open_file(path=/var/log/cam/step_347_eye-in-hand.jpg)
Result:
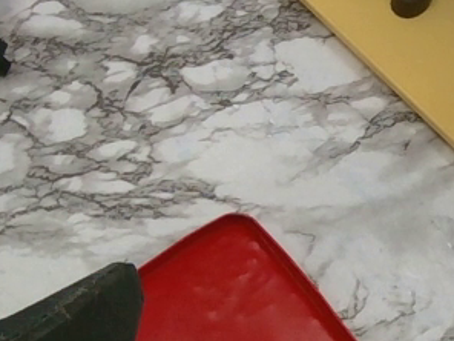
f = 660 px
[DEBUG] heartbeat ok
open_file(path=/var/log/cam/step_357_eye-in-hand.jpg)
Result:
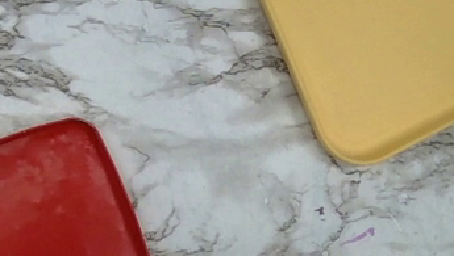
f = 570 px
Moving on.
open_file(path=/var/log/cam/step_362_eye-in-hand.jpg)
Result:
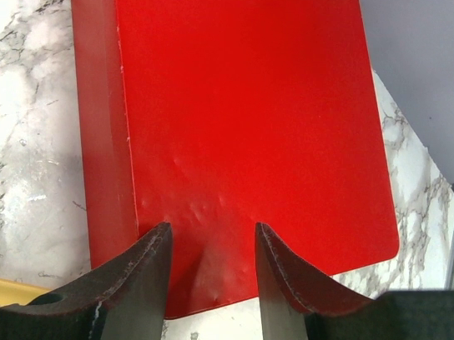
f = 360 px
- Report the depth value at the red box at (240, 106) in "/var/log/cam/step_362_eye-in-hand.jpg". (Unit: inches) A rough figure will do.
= 8
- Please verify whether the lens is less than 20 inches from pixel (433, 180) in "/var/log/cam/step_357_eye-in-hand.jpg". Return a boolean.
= True
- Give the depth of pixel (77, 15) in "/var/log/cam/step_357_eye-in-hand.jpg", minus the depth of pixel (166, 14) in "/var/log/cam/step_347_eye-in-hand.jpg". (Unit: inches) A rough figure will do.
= -4
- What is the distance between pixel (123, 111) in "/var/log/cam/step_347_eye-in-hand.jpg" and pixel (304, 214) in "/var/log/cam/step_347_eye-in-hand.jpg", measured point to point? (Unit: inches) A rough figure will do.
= 5
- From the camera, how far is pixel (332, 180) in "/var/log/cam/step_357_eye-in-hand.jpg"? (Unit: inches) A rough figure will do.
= 15
